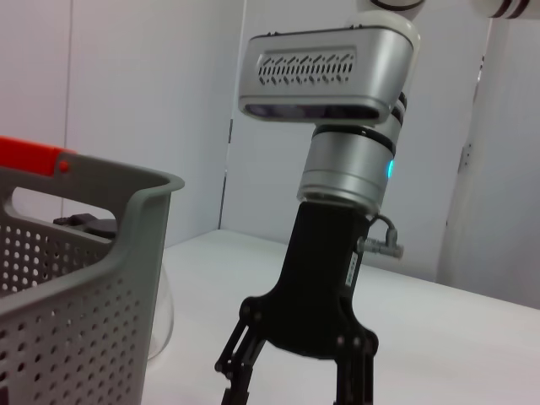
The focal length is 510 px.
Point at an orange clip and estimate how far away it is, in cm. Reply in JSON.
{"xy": [25, 152], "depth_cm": 41.3}
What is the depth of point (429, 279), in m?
0.859
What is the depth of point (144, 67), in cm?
68.2
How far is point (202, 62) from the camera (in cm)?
81.1
